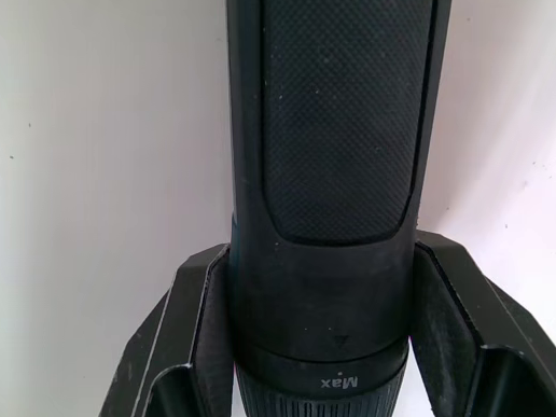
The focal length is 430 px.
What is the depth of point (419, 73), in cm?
6.3
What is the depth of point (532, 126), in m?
0.095
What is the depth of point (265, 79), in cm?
6.2
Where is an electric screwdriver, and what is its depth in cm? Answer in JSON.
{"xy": [334, 58], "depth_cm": 5.9}
